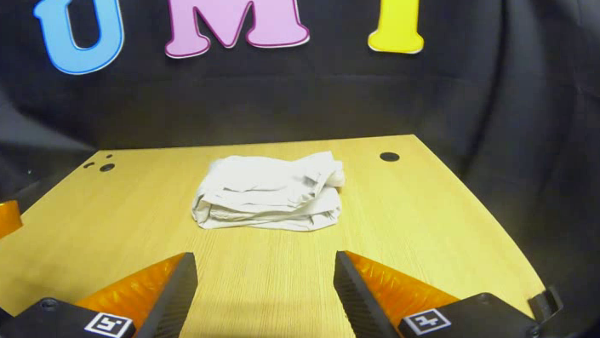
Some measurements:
Prompt: Which is at less depth: the surface at (326, 134) or the surface at (109, 71)?
Response: the surface at (109, 71)

Prompt: Does the surface at (452, 91) fall at a range of less than 1.7 meters from the camera? True or false?
Response: true

Prompt: Which is further off, the surface at (150, 60) or the surface at (158, 130)?
Response: the surface at (158, 130)

Prompt: From this vantage point, how far off is the surface at (102, 115) (m)?
Response: 0.608 meters

Prompt: Judging from the image, how far is the surface at (452, 91) from the surface at (109, 71) (m)?
Response: 0.967 meters

